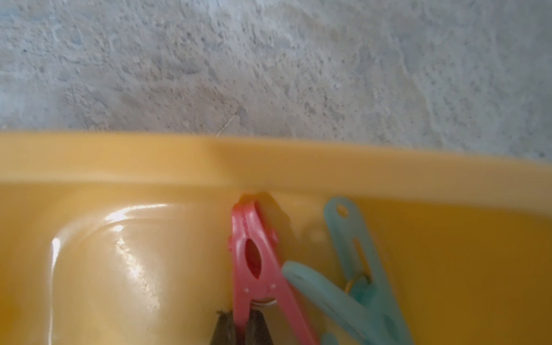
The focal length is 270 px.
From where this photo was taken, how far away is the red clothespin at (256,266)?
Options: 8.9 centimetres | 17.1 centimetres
8.9 centimetres
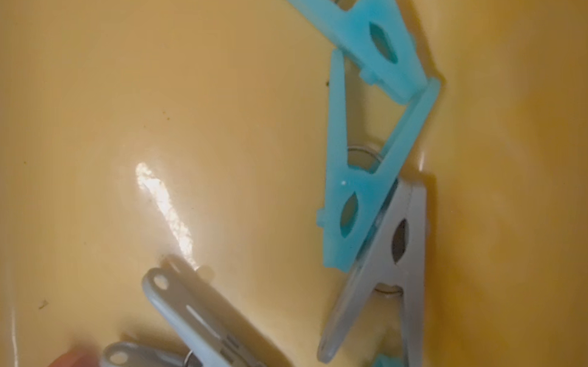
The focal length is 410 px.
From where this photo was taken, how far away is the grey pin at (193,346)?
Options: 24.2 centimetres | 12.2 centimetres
12.2 centimetres
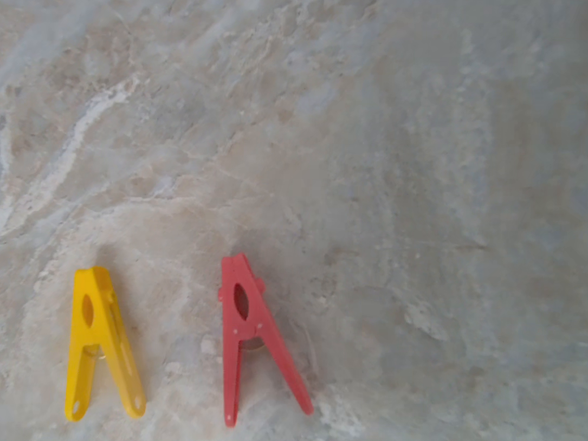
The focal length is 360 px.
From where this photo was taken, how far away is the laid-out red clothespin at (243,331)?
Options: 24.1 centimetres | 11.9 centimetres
11.9 centimetres
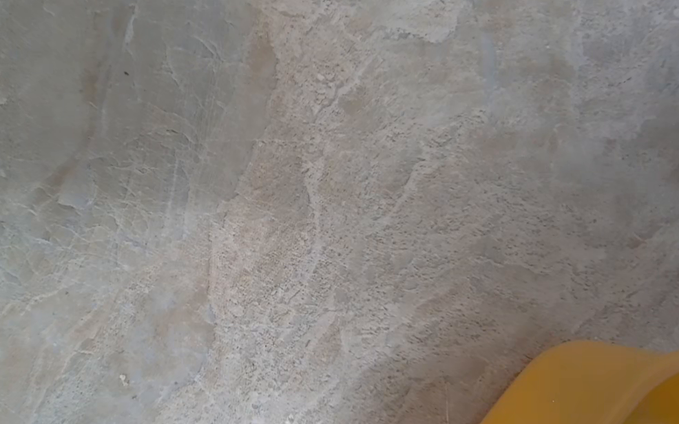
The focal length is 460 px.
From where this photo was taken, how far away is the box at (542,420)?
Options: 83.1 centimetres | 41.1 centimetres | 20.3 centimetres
20.3 centimetres
